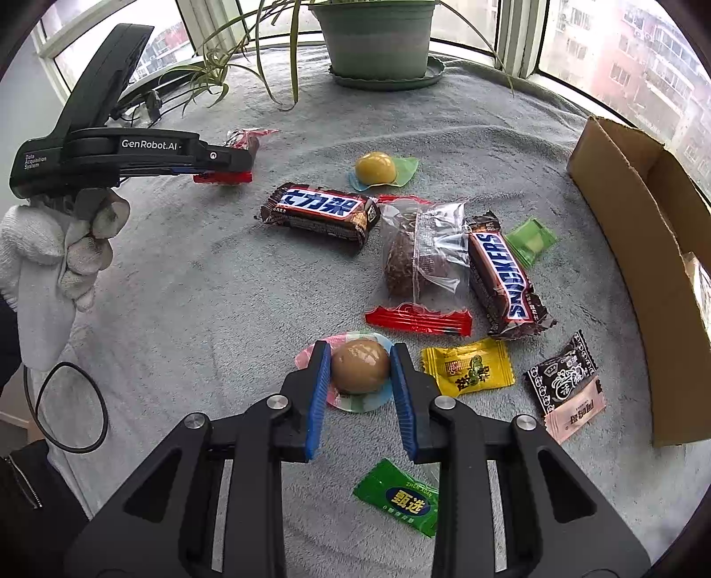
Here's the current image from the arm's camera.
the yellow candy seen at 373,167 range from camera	0.17 m
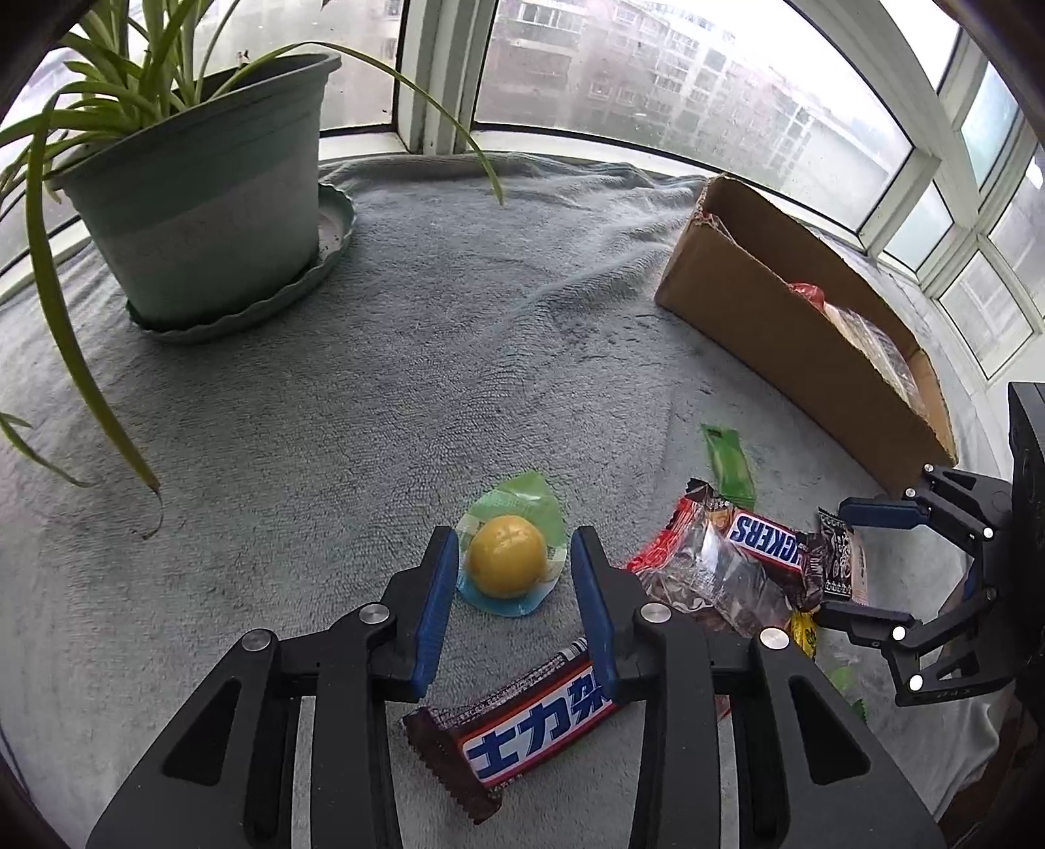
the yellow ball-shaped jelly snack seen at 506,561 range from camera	0.12 m
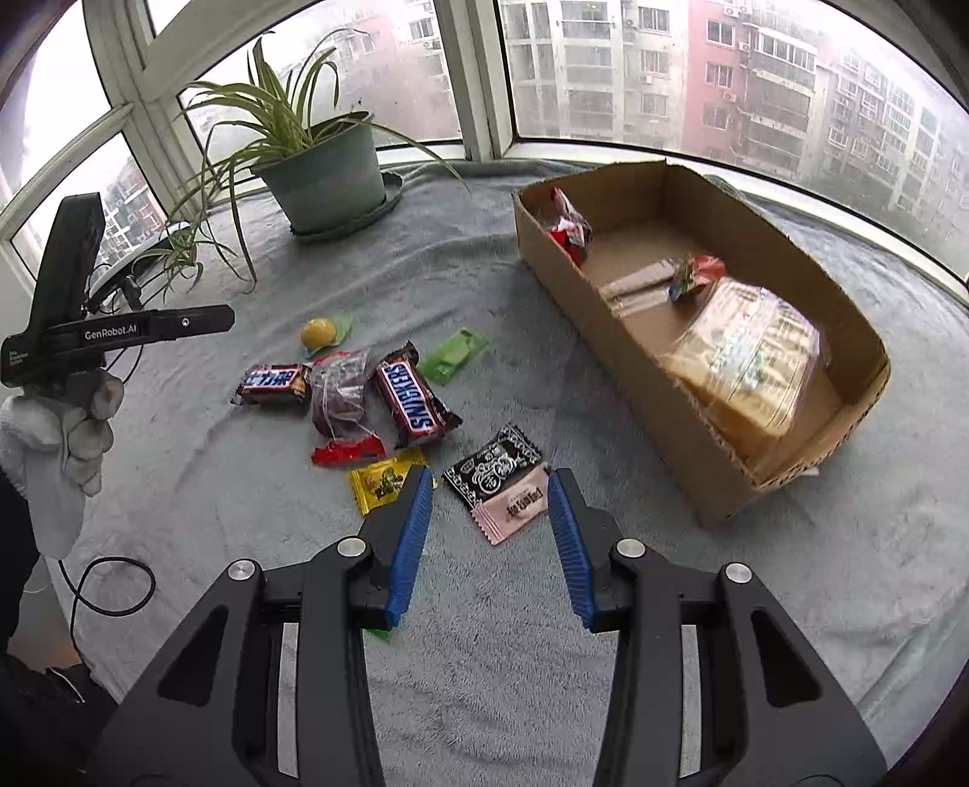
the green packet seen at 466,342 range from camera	0.25 m
